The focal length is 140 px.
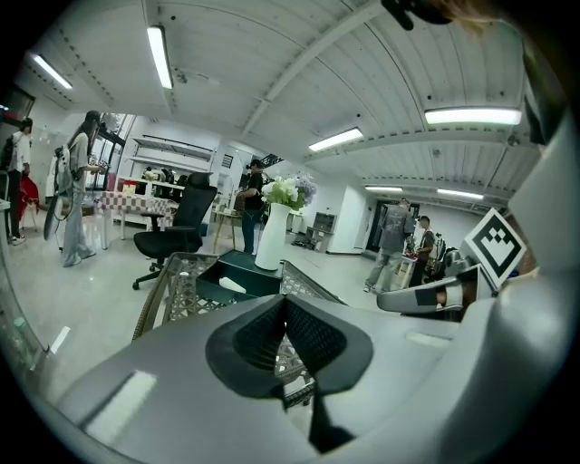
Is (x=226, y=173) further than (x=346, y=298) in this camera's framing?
Yes

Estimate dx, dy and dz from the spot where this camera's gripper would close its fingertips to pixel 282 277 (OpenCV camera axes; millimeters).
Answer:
(-23, 104, 327)

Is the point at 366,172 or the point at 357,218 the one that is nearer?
the point at 366,172

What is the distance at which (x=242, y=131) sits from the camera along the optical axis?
9.897ft

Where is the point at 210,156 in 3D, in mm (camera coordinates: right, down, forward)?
(-1631, -1588, 2511)

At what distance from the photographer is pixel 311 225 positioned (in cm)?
499.1

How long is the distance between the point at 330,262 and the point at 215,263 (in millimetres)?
3387

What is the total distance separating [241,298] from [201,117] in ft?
13.733

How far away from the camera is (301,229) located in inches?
211.83

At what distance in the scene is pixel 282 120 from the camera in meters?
2.430

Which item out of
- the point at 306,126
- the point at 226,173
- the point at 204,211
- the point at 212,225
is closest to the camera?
the point at 204,211

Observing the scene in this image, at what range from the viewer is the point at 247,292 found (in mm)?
450

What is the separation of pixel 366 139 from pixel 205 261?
330.0cm

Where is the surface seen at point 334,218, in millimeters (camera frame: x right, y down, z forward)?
(1521, -360, 4189)

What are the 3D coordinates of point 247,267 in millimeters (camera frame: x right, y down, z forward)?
(-135, 131, 455)

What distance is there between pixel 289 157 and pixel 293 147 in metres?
0.346

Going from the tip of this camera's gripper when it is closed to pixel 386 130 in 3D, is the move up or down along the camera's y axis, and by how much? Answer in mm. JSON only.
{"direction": "up", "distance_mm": 1832}

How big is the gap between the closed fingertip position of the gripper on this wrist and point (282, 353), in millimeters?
241

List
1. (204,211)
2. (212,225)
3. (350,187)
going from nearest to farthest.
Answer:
(204,211) → (212,225) → (350,187)

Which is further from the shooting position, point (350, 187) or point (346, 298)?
point (350, 187)

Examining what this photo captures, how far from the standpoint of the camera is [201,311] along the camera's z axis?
0.285 m

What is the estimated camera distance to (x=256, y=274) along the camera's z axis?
44.1cm

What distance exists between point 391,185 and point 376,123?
2.157m

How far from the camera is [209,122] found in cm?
261.3

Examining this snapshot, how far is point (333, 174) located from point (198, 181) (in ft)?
14.203

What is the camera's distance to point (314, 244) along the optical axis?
453.6 centimetres

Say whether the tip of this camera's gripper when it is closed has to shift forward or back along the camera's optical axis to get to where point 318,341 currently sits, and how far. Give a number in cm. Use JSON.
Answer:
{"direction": "back", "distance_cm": 4.7}
